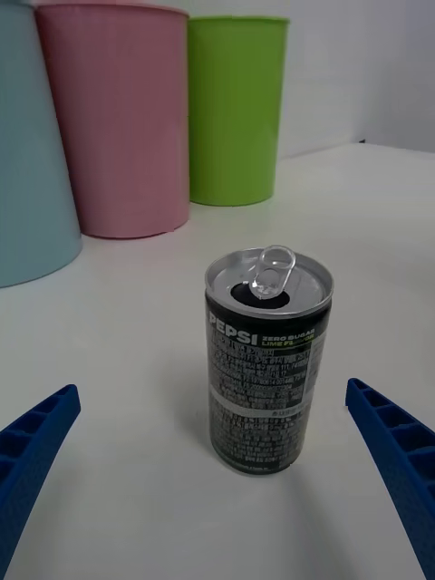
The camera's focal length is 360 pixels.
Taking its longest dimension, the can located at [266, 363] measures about 11.3 centimetres.
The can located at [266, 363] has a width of 4.8 centimetres.
